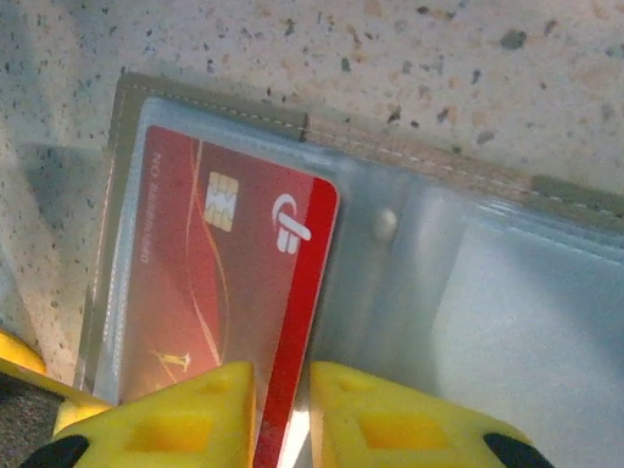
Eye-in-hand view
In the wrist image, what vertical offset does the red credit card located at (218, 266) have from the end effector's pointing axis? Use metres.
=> In the end effector frame, the vertical misalignment between the approach axis and the red credit card located at (218, 266) is 0.009 m up.
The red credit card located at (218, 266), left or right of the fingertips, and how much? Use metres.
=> I need to move sideways to line up with the red credit card located at (218, 266), and the move is 0.015 m to the left.
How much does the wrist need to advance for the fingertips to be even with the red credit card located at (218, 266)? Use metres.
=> In the gripper's forward direction, the gap from the tips to the red credit card located at (218, 266) measures 0.029 m.
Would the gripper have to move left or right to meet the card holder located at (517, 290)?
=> Aligning the TCP with the card holder located at (517, 290) requires a shift to the right.
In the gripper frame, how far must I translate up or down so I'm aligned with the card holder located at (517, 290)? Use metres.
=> The gripper-frame vertical offset from the gripper line to the card holder located at (517, 290) comes out to 0.027 m up.
